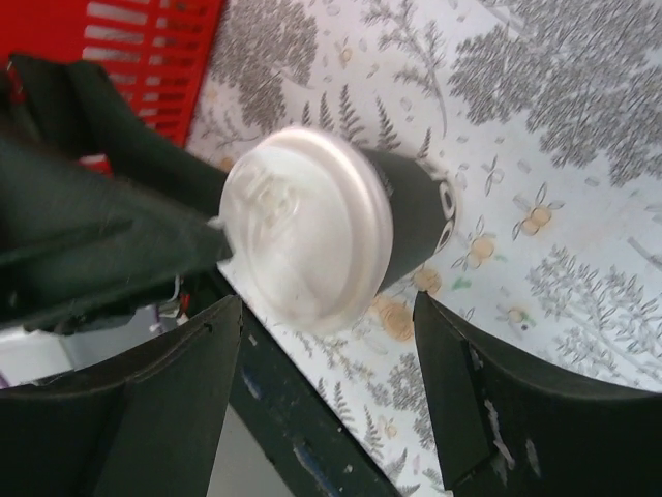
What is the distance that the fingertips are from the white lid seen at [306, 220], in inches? about 1.4 in
